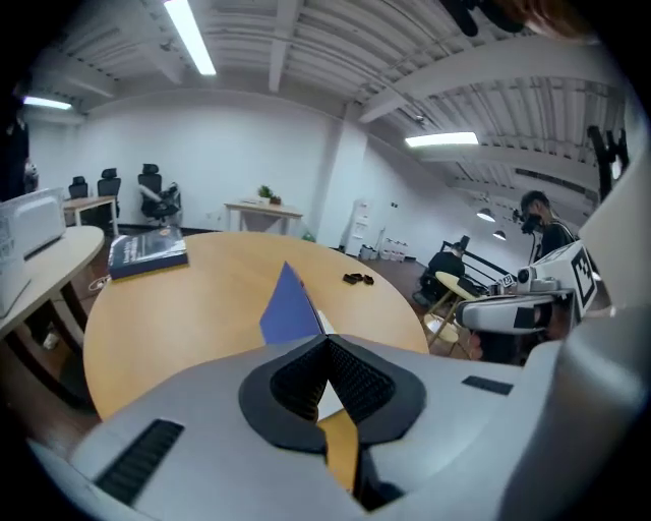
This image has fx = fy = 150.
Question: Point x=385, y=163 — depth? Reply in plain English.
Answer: Point x=385, y=163 lies at roughly 3017mm from the camera.

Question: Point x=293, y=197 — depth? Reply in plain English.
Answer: Point x=293, y=197 lies at roughly 2719mm from the camera.

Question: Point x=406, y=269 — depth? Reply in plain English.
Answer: Point x=406, y=269 lies at roughly 3625mm from the camera.

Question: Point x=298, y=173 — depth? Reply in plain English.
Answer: Point x=298, y=173 lies at roughly 2545mm from the camera.

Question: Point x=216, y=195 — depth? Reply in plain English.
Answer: Point x=216, y=195 lies at roughly 2209mm from the camera.

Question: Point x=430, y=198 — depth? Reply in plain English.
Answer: Point x=430, y=198 lies at roughly 3836mm from the camera.

